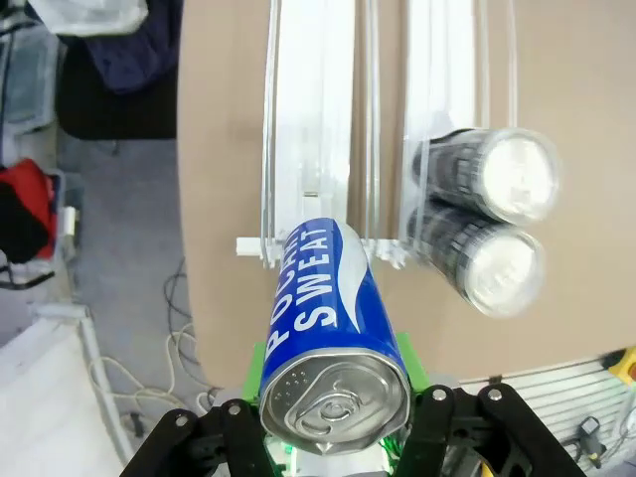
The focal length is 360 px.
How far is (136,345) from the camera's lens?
134.3 centimetres

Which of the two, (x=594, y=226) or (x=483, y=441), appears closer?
(x=483, y=441)

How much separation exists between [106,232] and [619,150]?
4.926ft

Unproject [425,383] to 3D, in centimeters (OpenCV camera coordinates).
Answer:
(3.6, 4.6, 11.0)

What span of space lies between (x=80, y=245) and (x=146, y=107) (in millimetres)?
811

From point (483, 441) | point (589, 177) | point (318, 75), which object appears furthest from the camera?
point (589, 177)

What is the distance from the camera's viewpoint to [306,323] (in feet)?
0.39

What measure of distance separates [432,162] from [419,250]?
7.7cm

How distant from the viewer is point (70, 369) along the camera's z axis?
3.922 ft

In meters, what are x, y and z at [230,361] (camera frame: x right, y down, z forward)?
(-0.097, 0.129, 0.377)

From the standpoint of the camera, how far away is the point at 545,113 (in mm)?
308

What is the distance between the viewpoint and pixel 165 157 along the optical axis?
1182mm

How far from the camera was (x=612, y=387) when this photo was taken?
1.867 feet

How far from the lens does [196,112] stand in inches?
12.01

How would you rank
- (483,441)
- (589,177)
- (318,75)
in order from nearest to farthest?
(483,441)
(318,75)
(589,177)

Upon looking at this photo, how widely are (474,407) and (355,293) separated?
0.198 ft

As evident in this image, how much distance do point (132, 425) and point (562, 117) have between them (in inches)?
75.48

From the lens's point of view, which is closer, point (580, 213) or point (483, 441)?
point (483, 441)

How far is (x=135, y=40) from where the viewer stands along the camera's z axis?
67.4 centimetres

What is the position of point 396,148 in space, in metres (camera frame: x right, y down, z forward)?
(0.070, -0.086, 0.313)

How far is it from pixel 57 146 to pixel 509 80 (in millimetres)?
1535

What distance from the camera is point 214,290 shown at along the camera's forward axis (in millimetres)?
354

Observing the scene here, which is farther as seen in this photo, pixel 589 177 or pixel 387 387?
pixel 589 177
